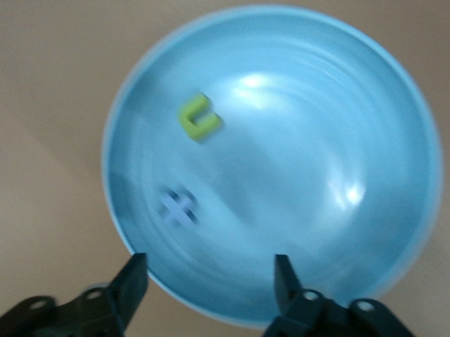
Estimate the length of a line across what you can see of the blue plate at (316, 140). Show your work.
Real span ≈ 19.6 cm
Edge pixels: (109, 205), (432, 119)
Span in pixels = √((432 − 109)² + (205 − 119)²) = 334 px
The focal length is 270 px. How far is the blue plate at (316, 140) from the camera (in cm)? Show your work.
Distance from the camera = focal length × real span ÷ span in pixels = 270 × 19.6 ÷ 334 = 15.8 cm
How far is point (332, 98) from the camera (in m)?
0.164
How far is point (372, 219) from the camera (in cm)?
17.4
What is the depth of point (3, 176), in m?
0.221
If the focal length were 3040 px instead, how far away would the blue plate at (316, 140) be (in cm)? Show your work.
Distance from the camera = focal length × real span ÷ span in pixels = 3040 × 19.6 ÷ 334 = 178.4 cm
